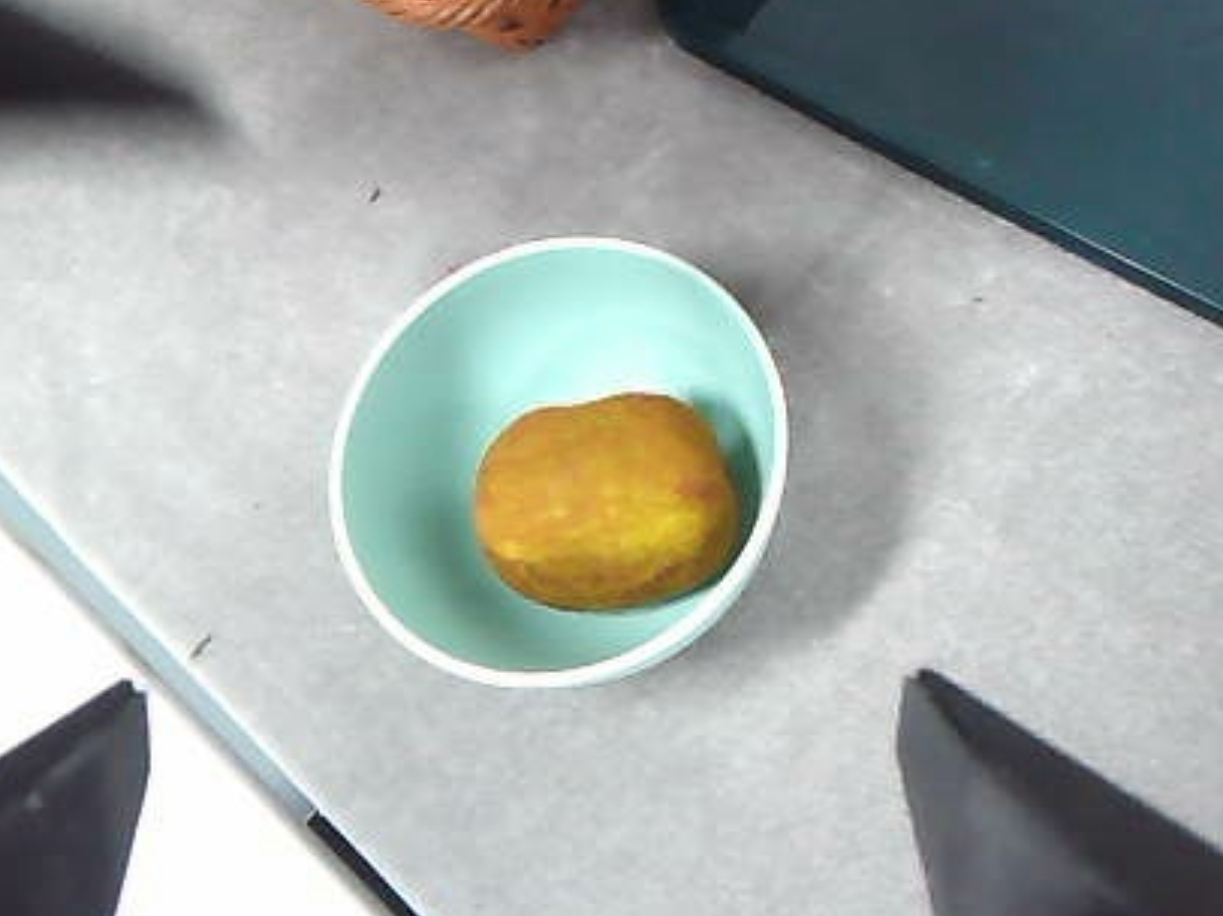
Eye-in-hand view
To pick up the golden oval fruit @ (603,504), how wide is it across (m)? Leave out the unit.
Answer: 0.067
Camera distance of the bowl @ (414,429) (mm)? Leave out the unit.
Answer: 377
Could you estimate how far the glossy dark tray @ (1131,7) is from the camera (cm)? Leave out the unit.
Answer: 39.2
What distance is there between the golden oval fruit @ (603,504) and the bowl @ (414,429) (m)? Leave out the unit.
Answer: 0.065
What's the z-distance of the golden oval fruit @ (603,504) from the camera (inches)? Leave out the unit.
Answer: 13.4
